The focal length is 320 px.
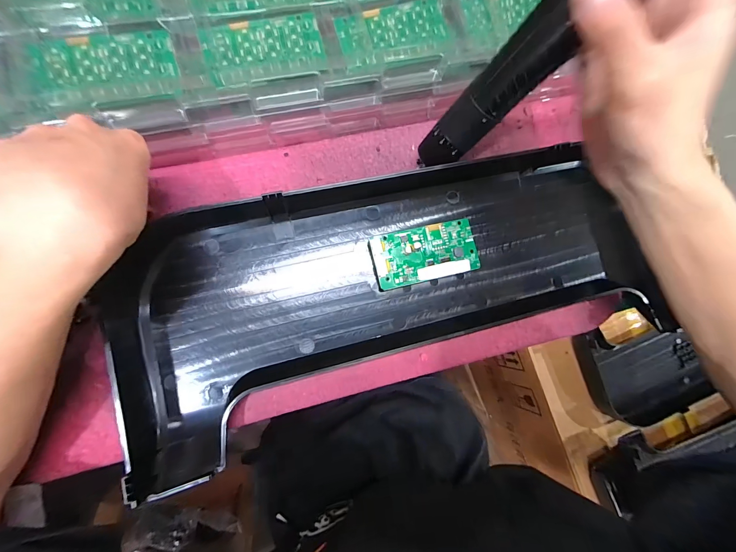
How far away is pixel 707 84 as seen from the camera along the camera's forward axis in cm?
16.6

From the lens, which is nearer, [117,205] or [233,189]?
[117,205]

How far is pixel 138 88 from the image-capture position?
23.9 cm

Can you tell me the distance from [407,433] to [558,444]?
0.345 meters

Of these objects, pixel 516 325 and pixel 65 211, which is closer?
pixel 65 211

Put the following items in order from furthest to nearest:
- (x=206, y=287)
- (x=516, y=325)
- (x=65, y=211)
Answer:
(x=516, y=325), (x=206, y=287), (x=65, y=211)

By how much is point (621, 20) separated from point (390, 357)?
255mm

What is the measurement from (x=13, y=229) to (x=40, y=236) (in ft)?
0.036

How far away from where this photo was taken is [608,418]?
0.568 meters

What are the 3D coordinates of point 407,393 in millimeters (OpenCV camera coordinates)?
(53, 160, 441)

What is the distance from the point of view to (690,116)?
172mm

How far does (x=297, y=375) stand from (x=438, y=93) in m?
0.273

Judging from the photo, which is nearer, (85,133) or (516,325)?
(85,133)

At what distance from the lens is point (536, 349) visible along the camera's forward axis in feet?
1.859

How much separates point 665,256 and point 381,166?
0.226 m

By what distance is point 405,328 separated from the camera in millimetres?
283

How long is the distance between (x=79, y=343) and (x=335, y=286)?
199mm

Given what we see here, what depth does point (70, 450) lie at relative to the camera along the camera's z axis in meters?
0.240

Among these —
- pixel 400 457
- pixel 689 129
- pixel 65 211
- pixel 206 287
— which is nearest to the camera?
pixel 65 211

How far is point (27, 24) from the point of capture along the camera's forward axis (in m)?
0.225

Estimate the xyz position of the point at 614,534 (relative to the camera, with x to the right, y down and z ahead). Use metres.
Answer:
(0.195, 0.205, 0.255)

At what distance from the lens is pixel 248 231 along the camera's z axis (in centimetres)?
27.2

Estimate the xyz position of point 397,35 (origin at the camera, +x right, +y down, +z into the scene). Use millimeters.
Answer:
(25, -206, 276)
